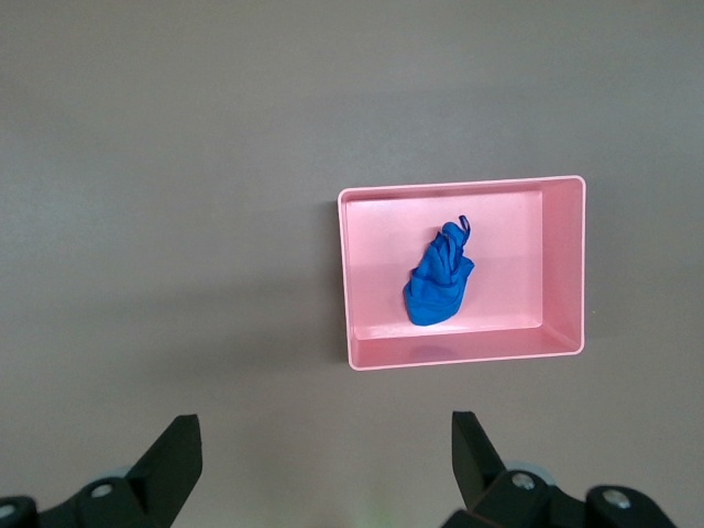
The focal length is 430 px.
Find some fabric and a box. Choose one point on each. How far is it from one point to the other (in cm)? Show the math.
Fabric: pixel (433, 292), depth ≈ 63.3 cm
Box: pixel (521, 310), depth ≈ 66.4 cm
Offset in the image plane ≈ 14.7 cm
Depth offset = 66.4 - 63.3 = 3.1 cm
Distance = √(offset in the image plane² + depth offset²) = √(14.7² + 3.1²) = 15.0 cm
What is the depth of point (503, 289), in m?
0.659
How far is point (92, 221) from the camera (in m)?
0.631
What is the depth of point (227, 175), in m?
0.626
